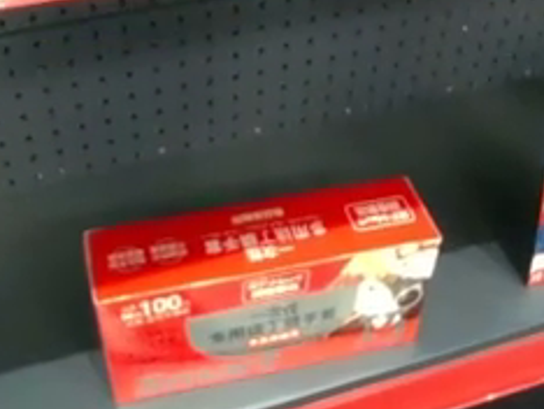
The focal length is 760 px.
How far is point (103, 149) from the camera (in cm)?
76.3
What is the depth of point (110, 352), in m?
0.518
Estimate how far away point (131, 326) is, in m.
0.505
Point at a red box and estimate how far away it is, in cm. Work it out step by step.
Position in the image: (270, 284)
Endpoints: (99, 318), (438, 250)
Apparent span = sqrt((438 - 99)^2 + (318 - 250)^2) = 346 px
Real span ≈ 23.8 cm
Depth = focal length * real span / apparent span = 760 * 23.8 / 346 = 52.3 cm
